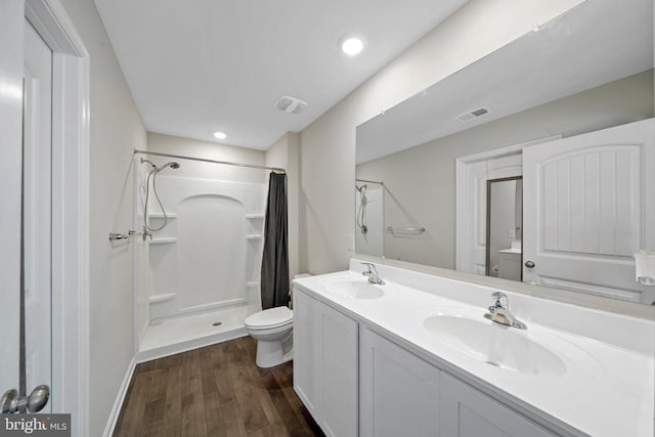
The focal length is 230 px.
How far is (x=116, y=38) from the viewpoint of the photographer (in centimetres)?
138

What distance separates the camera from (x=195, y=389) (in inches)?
70.1

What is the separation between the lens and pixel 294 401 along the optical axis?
1656 millimetres

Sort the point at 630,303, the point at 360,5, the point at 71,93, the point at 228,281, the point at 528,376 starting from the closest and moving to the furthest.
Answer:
1. the point at 528,376
2. the point at 630,303
3. the point at 71,93
4. the point at 360,5
5. the point at 228,281

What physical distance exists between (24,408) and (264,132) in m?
2.75

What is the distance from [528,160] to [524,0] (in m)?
0.68

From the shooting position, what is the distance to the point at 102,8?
1.19 m

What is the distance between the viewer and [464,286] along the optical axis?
1.17 m

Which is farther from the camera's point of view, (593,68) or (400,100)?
(400,100)

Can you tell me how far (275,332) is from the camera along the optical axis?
2.01 metres

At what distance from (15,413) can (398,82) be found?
2.04m

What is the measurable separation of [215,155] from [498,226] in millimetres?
3316

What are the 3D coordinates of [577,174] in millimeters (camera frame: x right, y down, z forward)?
(958, -168, 882)

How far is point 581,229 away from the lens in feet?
2.86

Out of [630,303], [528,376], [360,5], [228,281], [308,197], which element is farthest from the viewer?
[228,281]

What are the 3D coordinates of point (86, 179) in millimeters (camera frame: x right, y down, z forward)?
(-1073, -173, 1025)

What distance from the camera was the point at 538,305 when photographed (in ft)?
3.08

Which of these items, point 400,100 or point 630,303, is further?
point 400,100

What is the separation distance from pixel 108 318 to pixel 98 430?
22.0 inches

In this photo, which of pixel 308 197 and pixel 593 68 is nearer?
pixel 593 68

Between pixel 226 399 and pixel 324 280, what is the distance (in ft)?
3.69

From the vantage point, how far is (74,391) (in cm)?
97

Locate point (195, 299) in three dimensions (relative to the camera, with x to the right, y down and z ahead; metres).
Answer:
(-1.75, 1.08, 3.07)
